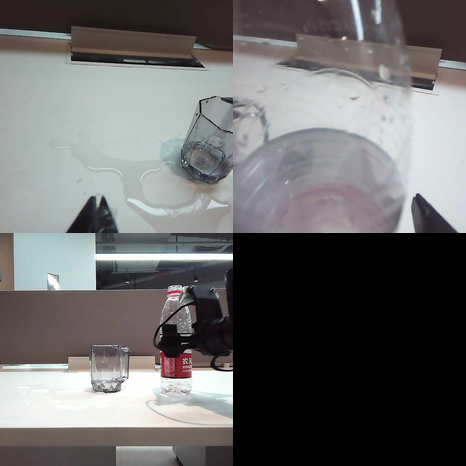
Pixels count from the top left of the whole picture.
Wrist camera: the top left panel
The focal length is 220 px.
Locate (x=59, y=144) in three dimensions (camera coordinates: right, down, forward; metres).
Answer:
(-0.087, 0.043, 0.336)

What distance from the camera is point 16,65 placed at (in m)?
0.505

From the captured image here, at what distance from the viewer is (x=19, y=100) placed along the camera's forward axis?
1.340 ft

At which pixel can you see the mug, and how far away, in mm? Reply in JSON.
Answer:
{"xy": [219, 141], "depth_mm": 257}

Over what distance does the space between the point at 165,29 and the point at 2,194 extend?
1.979 ft

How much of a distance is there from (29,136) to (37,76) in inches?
7.31

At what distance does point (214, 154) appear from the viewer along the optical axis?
0.900 feet

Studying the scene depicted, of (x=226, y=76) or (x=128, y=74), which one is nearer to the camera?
(x=128, y=74)

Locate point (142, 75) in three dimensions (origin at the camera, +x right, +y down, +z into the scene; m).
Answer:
(0.066, -0.104, 0.550)

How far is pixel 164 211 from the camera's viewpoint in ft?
0.897

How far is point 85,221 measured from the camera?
0.264 feet

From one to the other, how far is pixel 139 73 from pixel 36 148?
12.90 inches

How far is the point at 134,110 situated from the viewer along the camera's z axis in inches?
16.87

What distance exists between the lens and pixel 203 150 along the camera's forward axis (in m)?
0.279

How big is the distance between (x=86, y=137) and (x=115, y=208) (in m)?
0.127

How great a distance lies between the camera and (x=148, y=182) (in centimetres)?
30.3

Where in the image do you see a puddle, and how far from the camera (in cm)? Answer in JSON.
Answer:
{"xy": [149, 187], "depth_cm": 29.7}

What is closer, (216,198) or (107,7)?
(216,198)

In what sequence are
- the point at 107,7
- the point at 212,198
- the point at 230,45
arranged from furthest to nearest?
1. the point at 230,45
2. the point at 107,7
3. the point at 212,198
